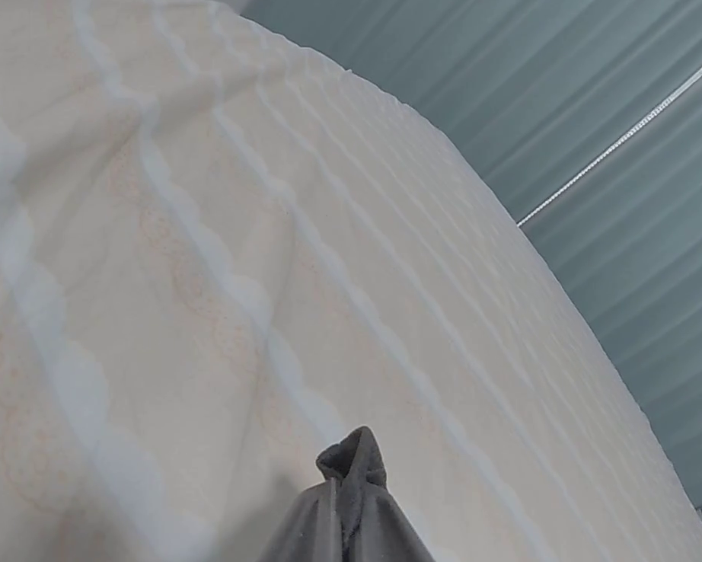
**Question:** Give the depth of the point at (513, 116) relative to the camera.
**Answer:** approx. 126.1 centimeters

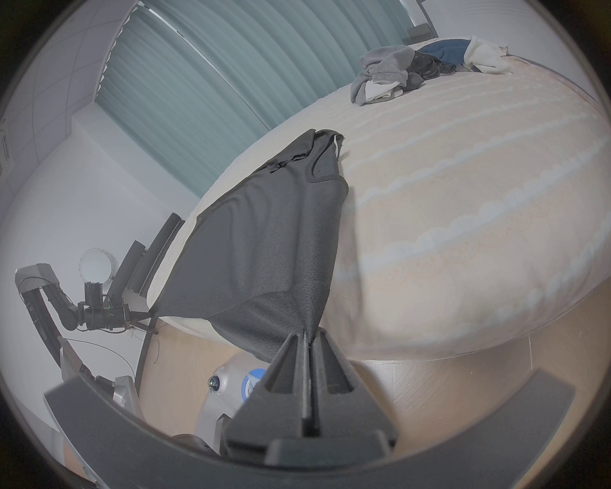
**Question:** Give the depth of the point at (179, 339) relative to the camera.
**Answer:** approx. 106.5 centimeters

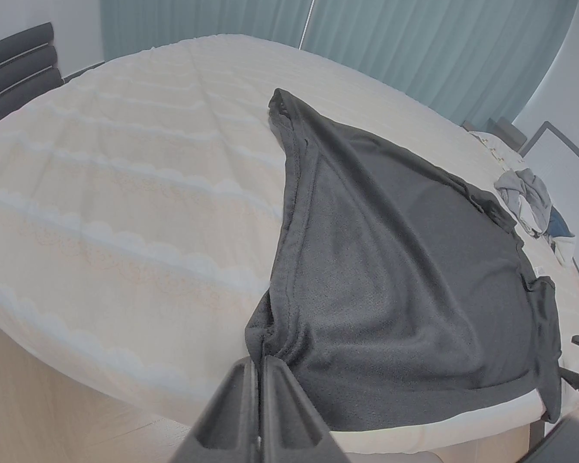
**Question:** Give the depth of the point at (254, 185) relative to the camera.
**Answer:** approx. 21.0 centimeters

